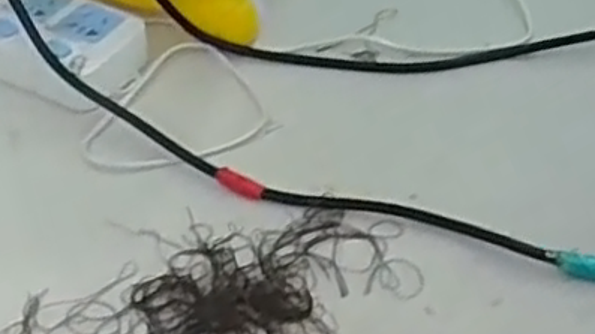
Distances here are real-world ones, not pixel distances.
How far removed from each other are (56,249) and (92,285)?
0.108ft

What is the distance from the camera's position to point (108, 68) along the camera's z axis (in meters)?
0.57

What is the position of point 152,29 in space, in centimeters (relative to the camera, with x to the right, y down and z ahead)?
(-9.3, -8.8, 61.0)

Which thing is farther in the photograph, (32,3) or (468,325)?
(32,3)

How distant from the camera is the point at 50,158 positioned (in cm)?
53.7

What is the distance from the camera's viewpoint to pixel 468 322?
0.47 meters

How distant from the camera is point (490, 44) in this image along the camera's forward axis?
0.64m

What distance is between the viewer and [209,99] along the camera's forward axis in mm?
581

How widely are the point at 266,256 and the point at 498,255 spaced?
0.393 feet

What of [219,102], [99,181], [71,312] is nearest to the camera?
[71,312]

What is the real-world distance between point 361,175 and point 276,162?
0.165 feet

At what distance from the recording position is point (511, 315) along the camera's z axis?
18.46 inches

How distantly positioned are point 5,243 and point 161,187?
3.44 inches

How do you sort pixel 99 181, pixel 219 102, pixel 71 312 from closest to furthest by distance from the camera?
pixel 71 312 → pixel 99 181 → pixel 219 102

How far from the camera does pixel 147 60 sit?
60.2 cm

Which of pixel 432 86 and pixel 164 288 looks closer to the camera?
pixel 164 288

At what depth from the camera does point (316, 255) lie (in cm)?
49.1

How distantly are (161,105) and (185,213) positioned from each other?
91mm

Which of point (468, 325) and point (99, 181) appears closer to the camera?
point (468, 325)

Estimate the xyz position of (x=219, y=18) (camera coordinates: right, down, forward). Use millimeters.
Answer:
(-50, -94, 608)

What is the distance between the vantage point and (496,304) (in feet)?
1.55

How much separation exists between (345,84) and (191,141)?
10.0 cm

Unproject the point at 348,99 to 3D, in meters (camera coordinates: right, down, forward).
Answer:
(0.030, -0.040, 0.574)
